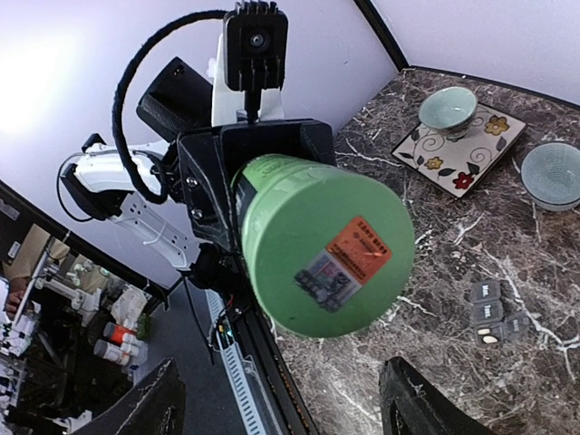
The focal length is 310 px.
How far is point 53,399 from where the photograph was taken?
7.579 ft

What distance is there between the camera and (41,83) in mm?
522

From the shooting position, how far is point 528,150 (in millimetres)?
404

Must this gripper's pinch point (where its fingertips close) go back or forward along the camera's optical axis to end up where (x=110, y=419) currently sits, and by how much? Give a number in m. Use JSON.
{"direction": "back", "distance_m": 0.038}

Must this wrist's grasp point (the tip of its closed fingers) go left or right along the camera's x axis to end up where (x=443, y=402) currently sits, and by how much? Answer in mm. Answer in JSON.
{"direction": "right", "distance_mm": 41}

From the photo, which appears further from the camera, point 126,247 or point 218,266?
point 126,247

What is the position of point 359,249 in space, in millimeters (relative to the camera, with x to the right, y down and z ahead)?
(21, 9, 84)

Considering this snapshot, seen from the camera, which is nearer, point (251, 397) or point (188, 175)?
point (188, 175)

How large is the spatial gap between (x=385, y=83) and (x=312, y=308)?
91.2 cm

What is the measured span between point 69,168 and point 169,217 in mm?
413

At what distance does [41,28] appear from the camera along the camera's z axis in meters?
0.46

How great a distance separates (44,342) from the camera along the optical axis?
2.67m

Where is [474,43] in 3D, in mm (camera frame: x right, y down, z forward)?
(420, -379, 512)

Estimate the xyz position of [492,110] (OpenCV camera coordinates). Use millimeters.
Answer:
(406, -207, 478)

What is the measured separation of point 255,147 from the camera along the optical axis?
0.624 feet

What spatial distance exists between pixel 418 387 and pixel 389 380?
0.02 metres

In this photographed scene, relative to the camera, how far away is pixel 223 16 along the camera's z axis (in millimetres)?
157

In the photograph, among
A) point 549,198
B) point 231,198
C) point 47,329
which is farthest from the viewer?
point 47,329

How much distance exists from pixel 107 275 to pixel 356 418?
1.21m

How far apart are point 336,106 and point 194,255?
539mm

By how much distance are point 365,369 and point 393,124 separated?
21.06 inches

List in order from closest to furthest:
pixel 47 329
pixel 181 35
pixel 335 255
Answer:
pixel 335 255, pixel 181 35, pixel 47 329

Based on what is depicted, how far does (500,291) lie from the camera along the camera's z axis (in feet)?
1.11

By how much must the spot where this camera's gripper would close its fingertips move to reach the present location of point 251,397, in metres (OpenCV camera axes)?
(-0.054, 0.272, 0.402)

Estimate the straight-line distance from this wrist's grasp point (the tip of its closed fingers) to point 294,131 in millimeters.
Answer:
147

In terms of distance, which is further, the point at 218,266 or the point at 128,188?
the point at 218,266

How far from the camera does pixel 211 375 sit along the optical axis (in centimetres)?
59.0
